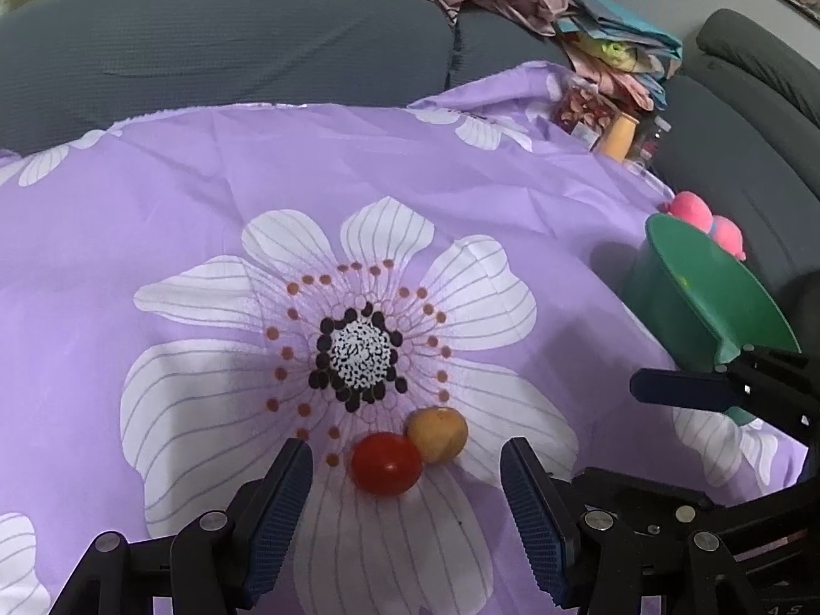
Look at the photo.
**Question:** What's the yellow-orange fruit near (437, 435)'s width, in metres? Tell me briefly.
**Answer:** 0.025 m or so.

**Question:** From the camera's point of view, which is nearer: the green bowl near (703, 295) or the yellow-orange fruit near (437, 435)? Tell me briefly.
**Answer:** the yellow-orange fruit

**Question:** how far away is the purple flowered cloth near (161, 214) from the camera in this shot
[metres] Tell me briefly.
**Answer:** The camera is 0.208 m from the purple flowered cloth near (161, 214).

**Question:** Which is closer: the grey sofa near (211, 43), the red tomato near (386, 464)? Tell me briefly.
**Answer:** It looks like the red tomato is nearer.

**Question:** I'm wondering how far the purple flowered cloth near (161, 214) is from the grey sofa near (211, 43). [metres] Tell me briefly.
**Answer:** approx 0.306 m

